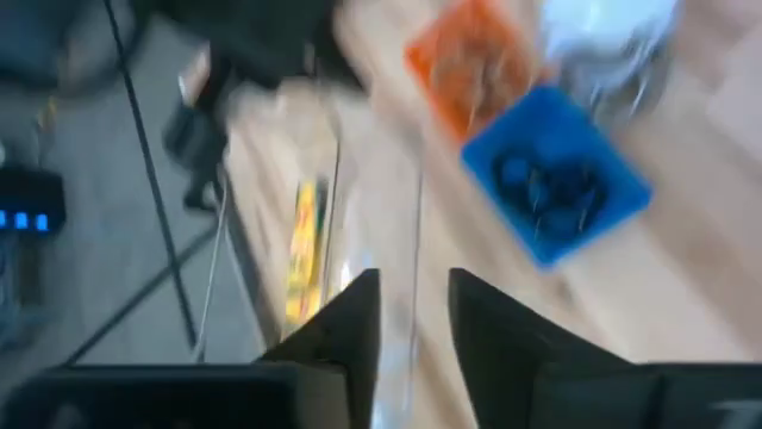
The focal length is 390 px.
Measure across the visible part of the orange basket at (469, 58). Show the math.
Physical span ≈ 11.9 cm
Edges: (429, 99), (514, 29)
Span in the image = √((514 − 429)² + (99 − 29)²) = 110 px
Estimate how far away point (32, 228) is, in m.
2.973
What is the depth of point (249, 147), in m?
0.713
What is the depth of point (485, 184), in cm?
42.5
